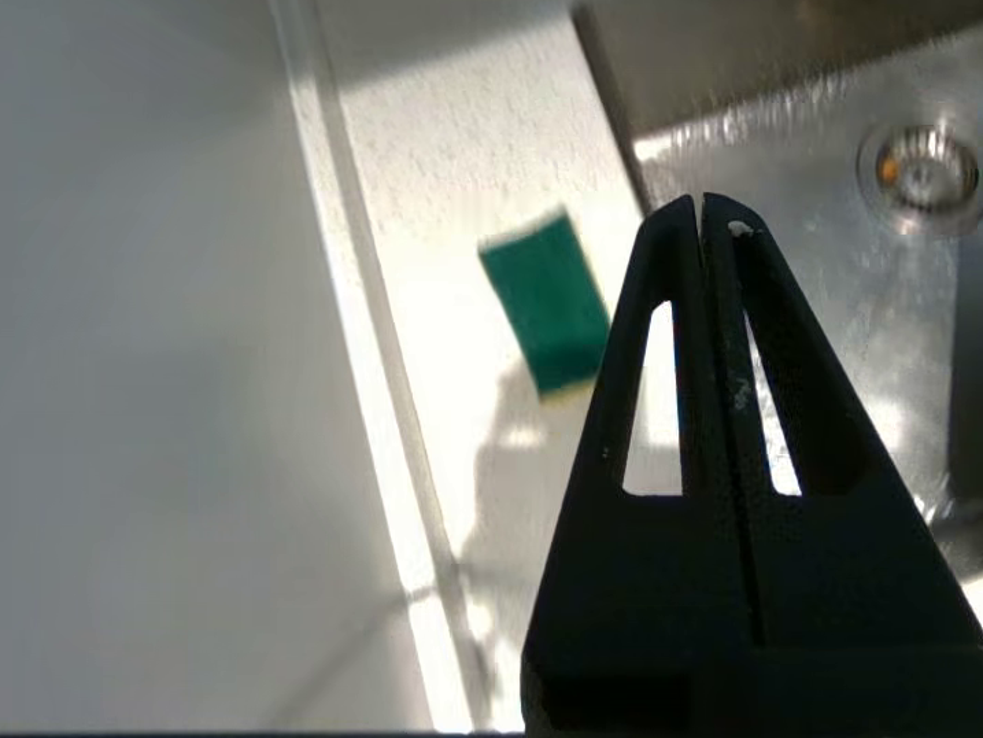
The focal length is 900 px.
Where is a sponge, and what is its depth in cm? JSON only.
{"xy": [549, 301], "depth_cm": 48.5}
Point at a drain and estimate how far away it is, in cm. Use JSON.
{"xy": [926, 172], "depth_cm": 74.2}
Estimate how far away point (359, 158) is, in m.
0.527
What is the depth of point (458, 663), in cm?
42.4
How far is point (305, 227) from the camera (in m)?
0.446
